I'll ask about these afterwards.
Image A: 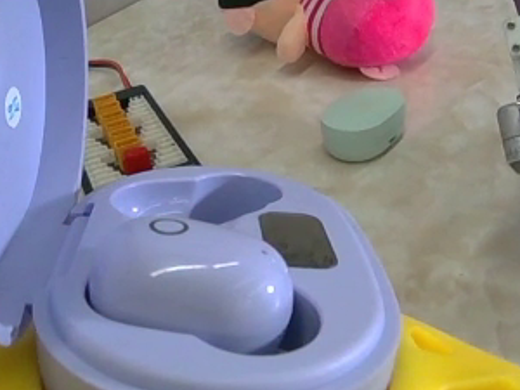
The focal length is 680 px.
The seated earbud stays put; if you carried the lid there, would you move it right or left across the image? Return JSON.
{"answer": "right"}

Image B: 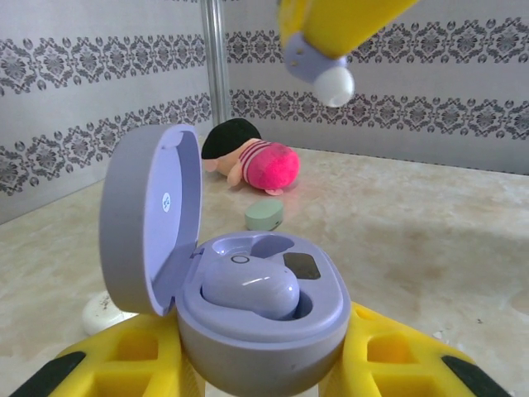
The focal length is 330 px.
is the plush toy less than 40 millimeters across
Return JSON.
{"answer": false}

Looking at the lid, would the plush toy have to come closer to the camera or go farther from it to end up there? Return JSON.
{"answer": "closer"}

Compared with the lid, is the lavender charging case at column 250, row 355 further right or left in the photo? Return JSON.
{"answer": "right"}

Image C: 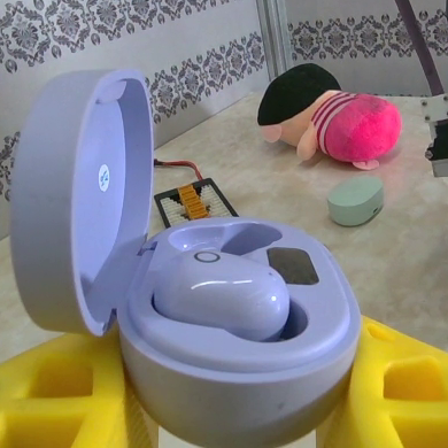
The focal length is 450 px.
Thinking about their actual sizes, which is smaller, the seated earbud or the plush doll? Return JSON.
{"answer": "seated earbud"}

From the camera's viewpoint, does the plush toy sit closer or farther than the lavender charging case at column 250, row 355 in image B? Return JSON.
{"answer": "farther"}

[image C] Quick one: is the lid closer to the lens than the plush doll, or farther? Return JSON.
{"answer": "closer"}

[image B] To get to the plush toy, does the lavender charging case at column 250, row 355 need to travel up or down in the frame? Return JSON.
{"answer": "up"}

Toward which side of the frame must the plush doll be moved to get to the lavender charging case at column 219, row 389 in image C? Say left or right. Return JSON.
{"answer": "left"}

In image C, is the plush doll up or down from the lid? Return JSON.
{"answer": "up"}

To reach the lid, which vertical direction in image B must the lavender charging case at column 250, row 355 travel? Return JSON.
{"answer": "up"}

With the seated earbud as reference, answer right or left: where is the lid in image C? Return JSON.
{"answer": "left"}

